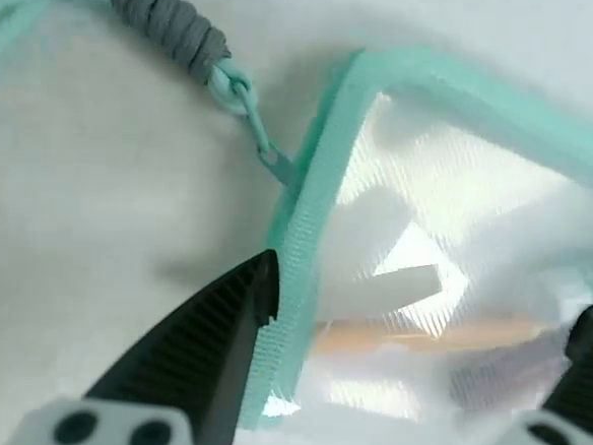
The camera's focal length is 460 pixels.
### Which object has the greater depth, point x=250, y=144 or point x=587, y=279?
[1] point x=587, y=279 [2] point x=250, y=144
[1] point x=587, y=279

